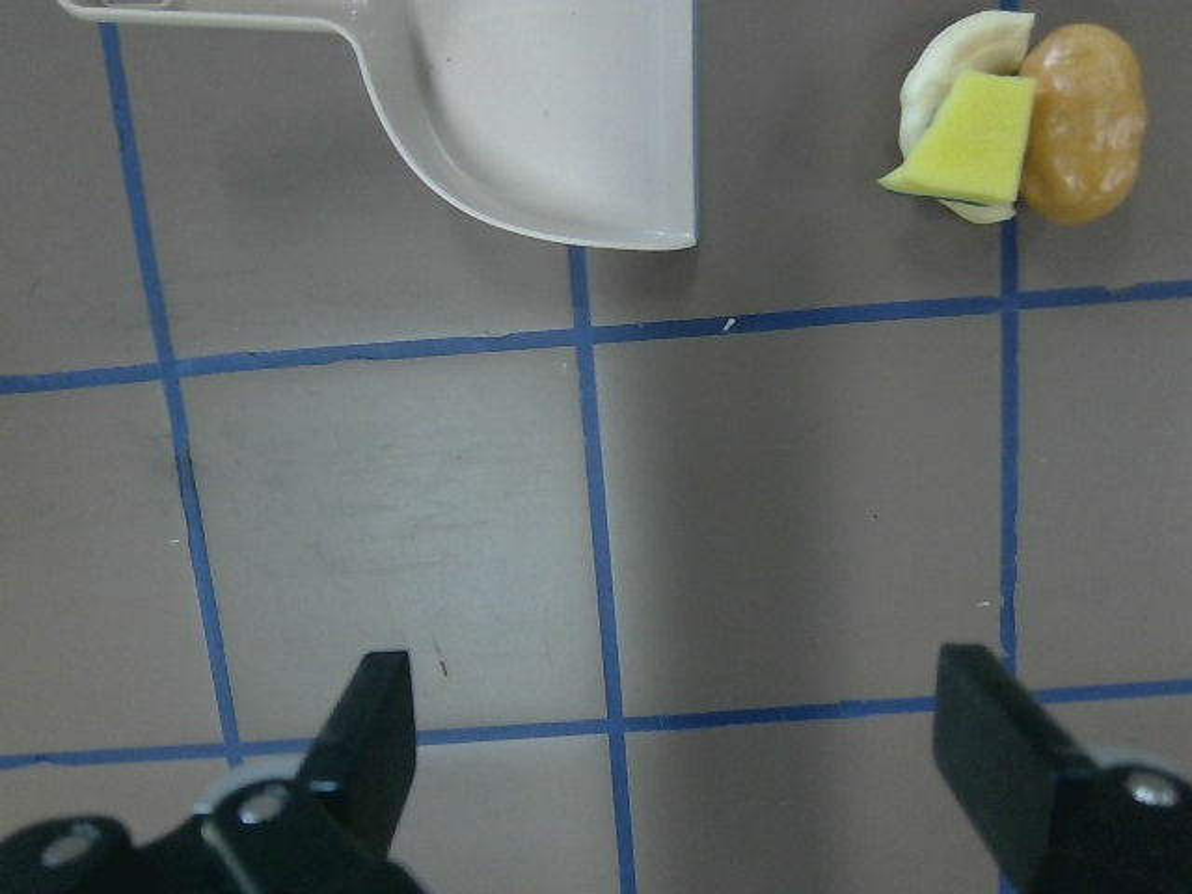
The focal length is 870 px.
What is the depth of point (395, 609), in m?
0.519
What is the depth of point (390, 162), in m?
0.474
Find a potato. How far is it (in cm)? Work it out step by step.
Location: (1090, 107)
Edges: (1032, 123), (1146, 123)
Apparent span = 1146 - 1032 = 114 px
True span ≈ 5.3 cm
Distance = focal length * true span / apparent span = 870 * 5.3 / 114 = 40.4 cm
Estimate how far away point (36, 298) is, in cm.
48.8
